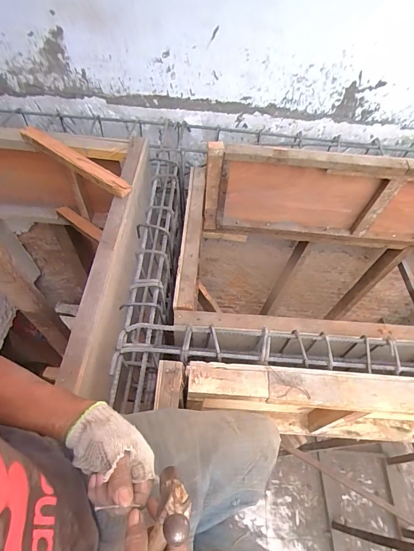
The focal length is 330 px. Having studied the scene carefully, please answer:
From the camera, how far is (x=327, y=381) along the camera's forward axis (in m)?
0.696

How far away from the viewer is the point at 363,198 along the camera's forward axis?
1232 millimetres

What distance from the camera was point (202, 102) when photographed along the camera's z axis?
47.45 inches

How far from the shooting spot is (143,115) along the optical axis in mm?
1297

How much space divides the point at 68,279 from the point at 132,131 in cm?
140.4

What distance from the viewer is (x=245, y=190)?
4.120 feet

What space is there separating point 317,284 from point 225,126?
1.296 metres

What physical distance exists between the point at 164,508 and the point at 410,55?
1.323 metres

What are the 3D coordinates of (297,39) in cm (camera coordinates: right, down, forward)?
(27.2, -70.6, 98.8)

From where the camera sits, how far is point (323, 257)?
76.35 inches

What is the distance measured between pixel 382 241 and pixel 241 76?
0.894 meters

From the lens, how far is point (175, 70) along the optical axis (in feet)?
3.745

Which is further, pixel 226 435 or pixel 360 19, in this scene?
pixel 360 19

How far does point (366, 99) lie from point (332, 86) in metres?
0.132

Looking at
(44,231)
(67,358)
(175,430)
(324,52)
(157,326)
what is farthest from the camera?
(44,231)

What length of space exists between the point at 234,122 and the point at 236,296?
4.526 ft

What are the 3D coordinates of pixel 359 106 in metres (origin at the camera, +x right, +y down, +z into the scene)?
(0.530, -0.586, 1.144)

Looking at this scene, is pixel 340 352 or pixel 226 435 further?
pixel 340 352

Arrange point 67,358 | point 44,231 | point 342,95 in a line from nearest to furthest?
point 67,358, point 342,95, point 44,231

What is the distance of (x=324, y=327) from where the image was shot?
877mm

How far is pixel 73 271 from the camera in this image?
226.4cm

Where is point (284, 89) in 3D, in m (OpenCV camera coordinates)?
(0.265, -0.635, 1.126)
